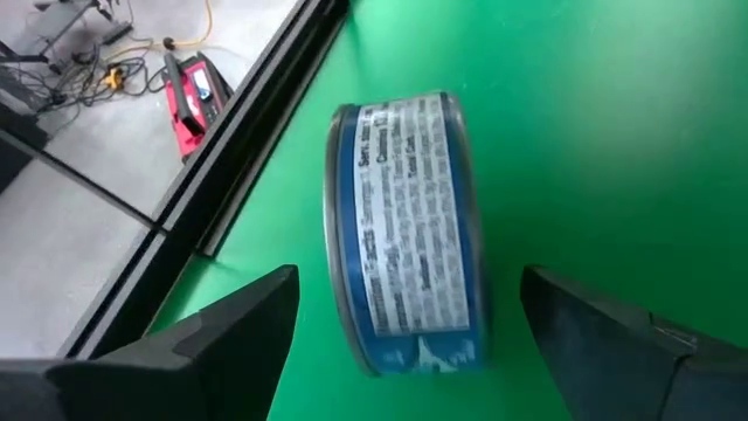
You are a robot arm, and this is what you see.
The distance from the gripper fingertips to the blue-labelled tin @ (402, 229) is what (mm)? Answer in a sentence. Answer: Distance from the claw tips to the blue-labelled tin @ (402, 229) is estimated at 23 mm.
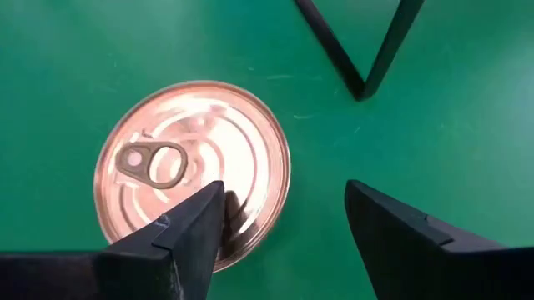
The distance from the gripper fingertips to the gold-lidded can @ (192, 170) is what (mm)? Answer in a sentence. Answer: Distance from the claw tips to the gold-lidded can @ (192, 170) is estimated at 47 mm.
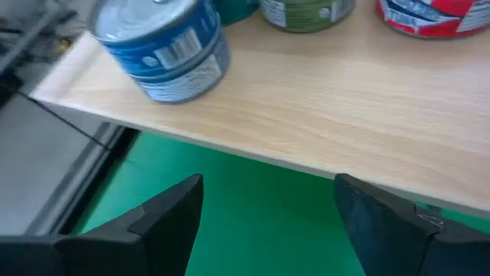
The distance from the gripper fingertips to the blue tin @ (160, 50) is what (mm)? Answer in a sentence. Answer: Distance from the claw tips to the blue tin @ (160, 50) is estimated at 108 mm.
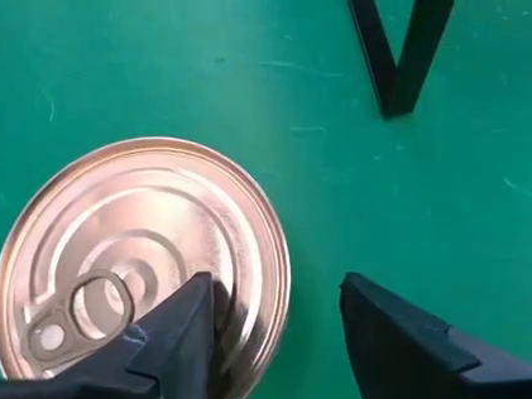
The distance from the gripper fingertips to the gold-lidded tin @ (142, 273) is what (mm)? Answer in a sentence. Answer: Distance from the claw tips to the gold-lidded tin @ (142, 273) is estimated at 42 mm.
